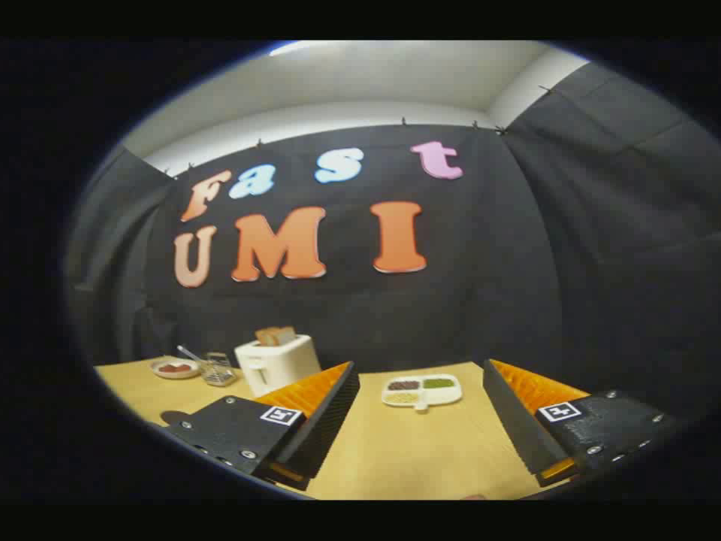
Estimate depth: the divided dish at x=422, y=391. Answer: About 18.3 inches
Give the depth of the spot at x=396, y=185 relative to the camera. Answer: About 33.0 inches
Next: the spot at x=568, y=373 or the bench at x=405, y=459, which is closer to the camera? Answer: The bench at x=405, y=459
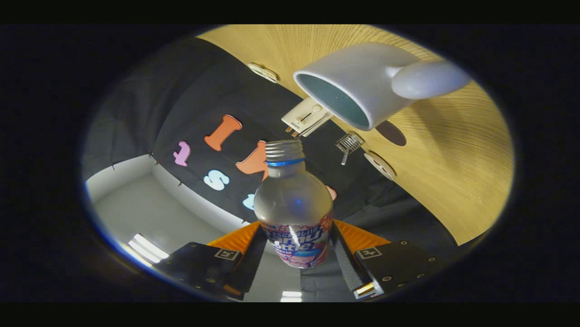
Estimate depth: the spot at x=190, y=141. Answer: About 34.6 inches
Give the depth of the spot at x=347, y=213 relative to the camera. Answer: About 54.3 inches
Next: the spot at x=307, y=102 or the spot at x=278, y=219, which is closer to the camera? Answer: The spot at x=278, y=219
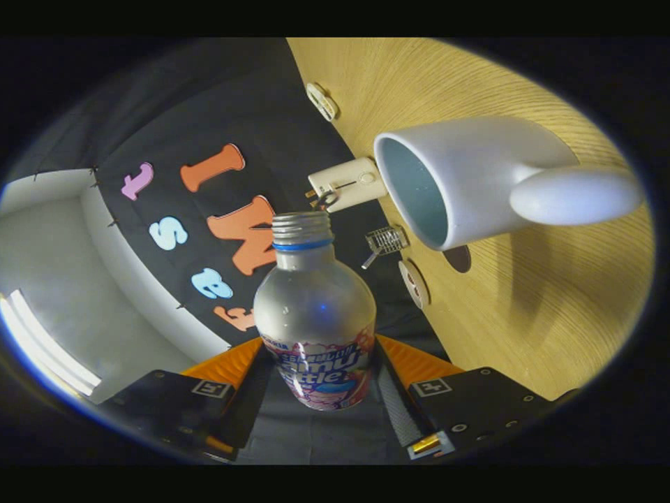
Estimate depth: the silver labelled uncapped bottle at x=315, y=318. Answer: About 3.8 inches
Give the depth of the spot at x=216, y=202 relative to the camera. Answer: About 33.9 inches
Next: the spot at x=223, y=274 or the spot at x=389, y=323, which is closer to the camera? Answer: The spot at x=223, y=274
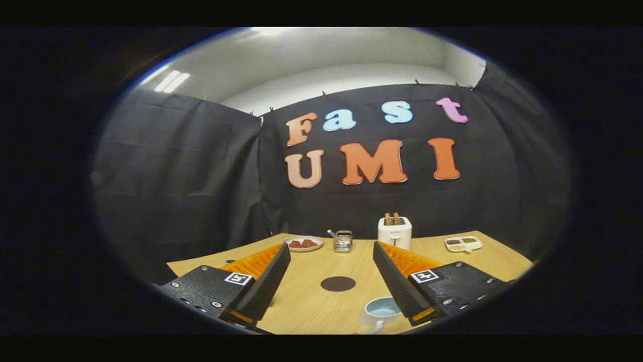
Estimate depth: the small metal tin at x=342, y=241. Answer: About 29.9 inches
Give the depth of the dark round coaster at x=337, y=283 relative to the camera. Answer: About 17.6 inches
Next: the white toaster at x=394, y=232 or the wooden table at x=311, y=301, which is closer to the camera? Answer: The wooden table
